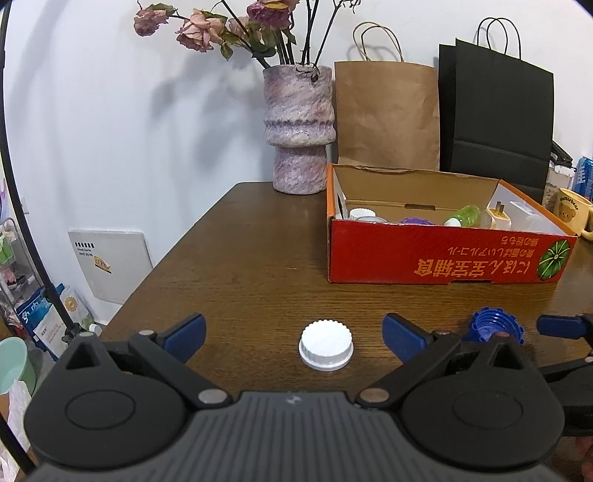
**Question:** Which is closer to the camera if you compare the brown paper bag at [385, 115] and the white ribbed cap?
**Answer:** The white ribbed cap

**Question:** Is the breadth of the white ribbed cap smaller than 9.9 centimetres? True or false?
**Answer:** True

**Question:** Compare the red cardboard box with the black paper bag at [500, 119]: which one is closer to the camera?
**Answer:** The red cardboard box

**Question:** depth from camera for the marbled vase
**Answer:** 43.4 centimetres

